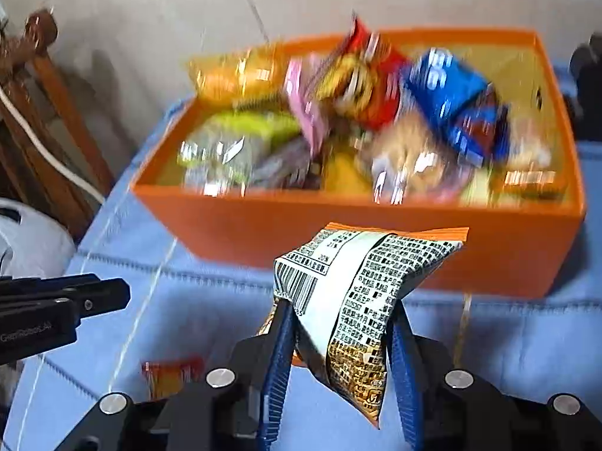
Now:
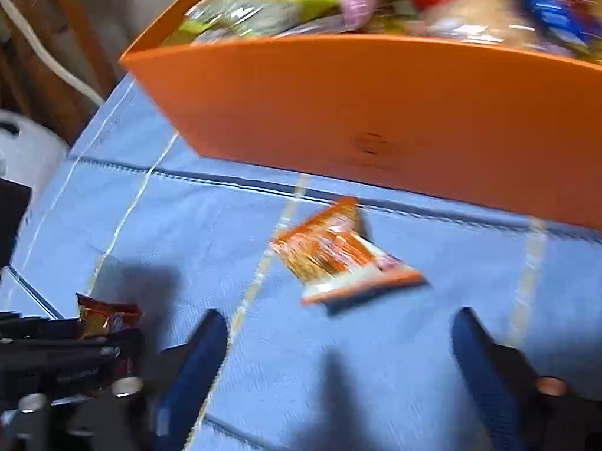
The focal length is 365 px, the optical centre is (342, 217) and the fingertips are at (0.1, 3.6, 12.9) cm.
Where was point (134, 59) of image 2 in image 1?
[139, 190]
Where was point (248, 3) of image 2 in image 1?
[227, 139]
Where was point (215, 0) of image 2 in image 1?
[200, 135]
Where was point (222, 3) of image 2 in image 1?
[206, 139]
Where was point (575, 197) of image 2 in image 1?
[496, 278]
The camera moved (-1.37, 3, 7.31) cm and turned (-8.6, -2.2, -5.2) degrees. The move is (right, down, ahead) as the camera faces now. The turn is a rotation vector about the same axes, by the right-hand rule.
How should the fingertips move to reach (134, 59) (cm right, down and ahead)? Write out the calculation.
In image 1: (139, 190)
Lens distortion: too large to triangulate
Depth ≈ 19.7 cm
Right of the camera ≈ -13.8 cm
Down from the camera ≈ -10.5 cm
Offset = (right, down, depth) − fingertips = (-13.8, -10.5, 19.7) − (0.1, 3.6, 12.9) = (-13.9, -14.1, 6.8) cm
Would closing now pinch that exact spot? no
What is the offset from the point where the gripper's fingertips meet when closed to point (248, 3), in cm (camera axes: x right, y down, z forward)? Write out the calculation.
In image 1: (227, 139)
Lens distortion: too large to triangulate
Depth ≈ 21.2 cm
Right of the camera ≈ -6.4 cm
Down from the camera ≈ -14.6 cm
Offset = (right, down, depth) − fingertips = (-6.4, -14.6, 21.2) − (0.1, 3.6, 12.9) = (-6.5, -18.2, 8.3) cm
Would closing now pinch that exact spot? no
